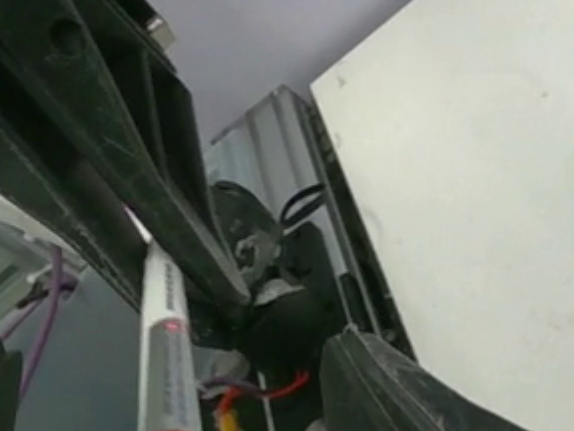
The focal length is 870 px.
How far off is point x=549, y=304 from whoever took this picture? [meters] 0.499 meters
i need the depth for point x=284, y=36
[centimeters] 77.7 centimeters
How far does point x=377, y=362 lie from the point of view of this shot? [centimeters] 12.1 centimeters
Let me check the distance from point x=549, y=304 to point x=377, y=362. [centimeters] 40.1 centimeters
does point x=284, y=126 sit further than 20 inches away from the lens yes
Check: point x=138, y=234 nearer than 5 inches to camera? no
